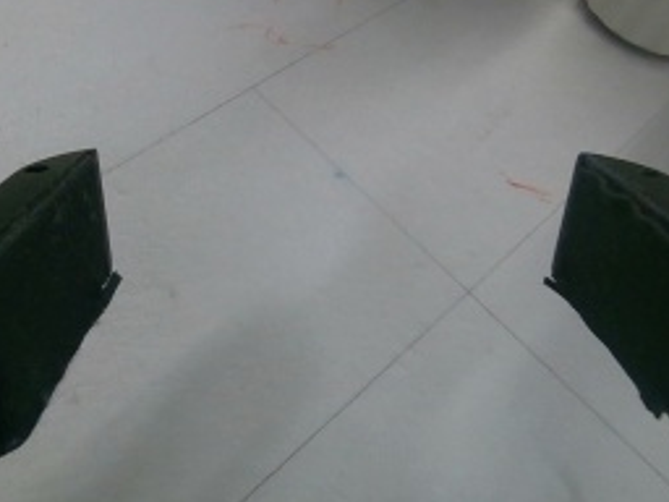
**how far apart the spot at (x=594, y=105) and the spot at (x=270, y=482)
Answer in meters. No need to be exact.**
~0.16m

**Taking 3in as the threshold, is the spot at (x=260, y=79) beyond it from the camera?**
yes

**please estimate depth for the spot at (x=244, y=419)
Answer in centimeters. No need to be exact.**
~13cm

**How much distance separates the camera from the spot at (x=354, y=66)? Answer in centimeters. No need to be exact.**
~19cm

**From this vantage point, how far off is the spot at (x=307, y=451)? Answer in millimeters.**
~131mm

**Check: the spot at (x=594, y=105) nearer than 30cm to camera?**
yes

